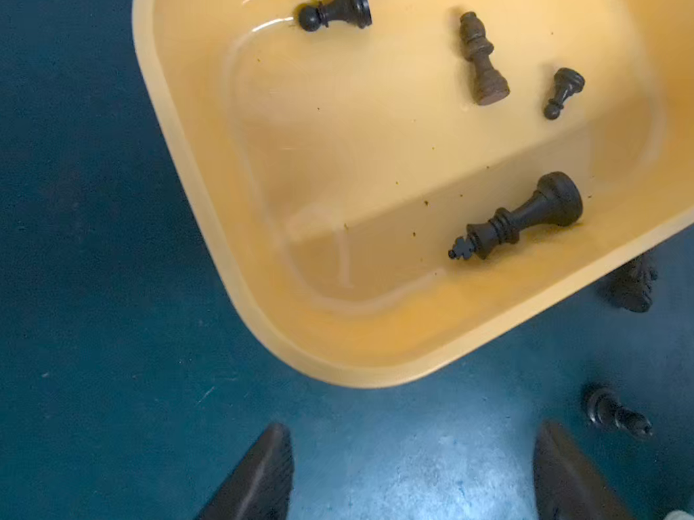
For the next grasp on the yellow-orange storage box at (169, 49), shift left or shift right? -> left
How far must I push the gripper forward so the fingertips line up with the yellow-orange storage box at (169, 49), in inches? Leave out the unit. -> 3.4
